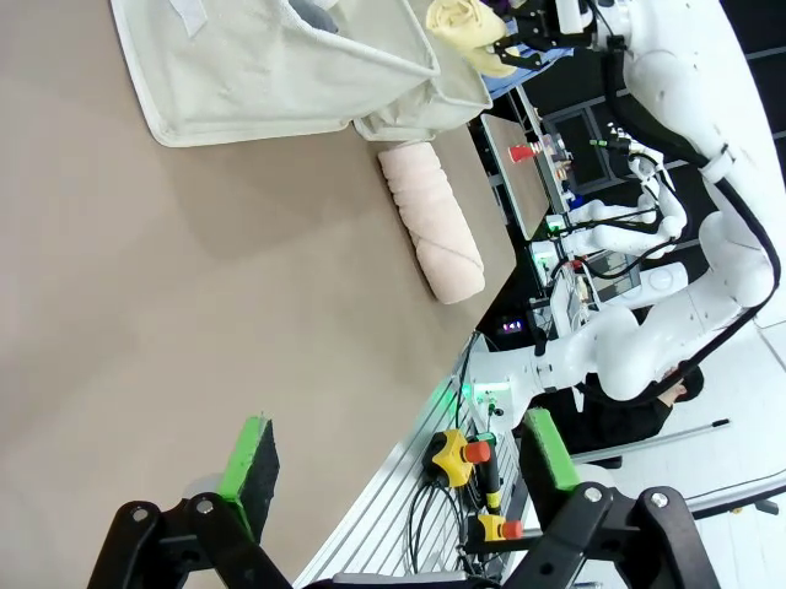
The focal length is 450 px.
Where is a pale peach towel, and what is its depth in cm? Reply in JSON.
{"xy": [448, 257], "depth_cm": 55.2}
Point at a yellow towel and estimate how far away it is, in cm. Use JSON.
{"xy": [468, 25], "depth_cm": 48.5}
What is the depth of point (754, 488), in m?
0.46
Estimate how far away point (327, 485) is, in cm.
33.4
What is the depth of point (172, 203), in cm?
27.5
